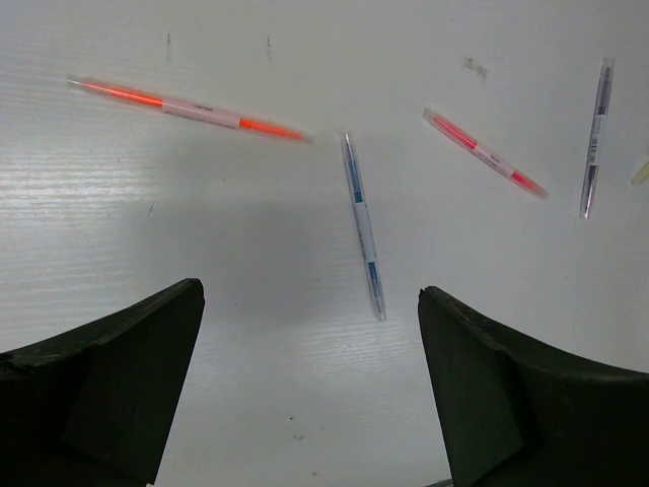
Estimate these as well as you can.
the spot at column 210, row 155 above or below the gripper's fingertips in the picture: Above.
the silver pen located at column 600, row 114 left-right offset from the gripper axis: 274 mm to the right.
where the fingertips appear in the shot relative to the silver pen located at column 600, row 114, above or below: Below.
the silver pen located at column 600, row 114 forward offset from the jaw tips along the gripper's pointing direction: 265 mm.
